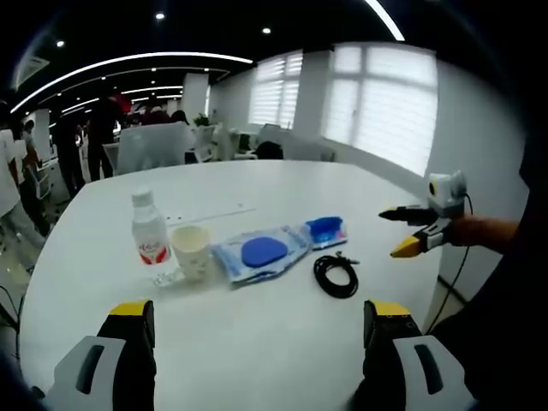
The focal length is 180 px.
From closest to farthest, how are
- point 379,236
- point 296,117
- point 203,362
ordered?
point 203,362
point 379,236
point 296,117

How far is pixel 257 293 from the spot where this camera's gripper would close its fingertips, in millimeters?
194

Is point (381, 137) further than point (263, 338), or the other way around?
point (381, 137)

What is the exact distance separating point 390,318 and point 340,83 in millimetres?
2791

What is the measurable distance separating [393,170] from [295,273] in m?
1.962

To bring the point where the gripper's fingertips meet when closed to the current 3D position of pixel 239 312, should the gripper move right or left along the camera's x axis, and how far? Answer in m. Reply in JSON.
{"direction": "left", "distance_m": 0.049}

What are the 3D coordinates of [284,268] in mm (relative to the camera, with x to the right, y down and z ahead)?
(27, 108, 344)

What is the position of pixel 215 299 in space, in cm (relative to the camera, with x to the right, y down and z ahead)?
(-9.5, 14.6, 27.4)

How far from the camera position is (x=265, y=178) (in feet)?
2.464

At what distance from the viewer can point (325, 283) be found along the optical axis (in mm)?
314

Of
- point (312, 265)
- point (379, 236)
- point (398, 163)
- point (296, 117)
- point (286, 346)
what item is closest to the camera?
point (286, 346)

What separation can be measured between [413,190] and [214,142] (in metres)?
2.652

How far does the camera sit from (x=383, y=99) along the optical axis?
5.009 ft

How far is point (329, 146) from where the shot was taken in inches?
93.04

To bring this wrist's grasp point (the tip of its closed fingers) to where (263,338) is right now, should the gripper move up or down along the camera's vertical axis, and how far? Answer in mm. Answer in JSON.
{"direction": "down", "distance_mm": 136}

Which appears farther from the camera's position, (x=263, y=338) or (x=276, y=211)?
(x=276, y=211)

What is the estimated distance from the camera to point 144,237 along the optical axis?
22.4 centimetres

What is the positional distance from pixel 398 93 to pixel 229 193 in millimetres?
2185

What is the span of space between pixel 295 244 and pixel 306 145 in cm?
221.9

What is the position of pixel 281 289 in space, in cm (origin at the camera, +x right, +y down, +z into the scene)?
(1.8, 13.8, 30.6)

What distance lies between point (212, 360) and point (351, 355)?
0.207m

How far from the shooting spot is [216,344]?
205 millimetres

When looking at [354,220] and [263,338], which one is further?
[354,220]

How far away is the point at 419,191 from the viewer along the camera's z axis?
1437 mm

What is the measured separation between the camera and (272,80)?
2985mm

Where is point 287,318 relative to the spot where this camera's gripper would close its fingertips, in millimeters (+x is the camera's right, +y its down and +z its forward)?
(29, 120, 132)

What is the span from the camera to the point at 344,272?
0.345 metres
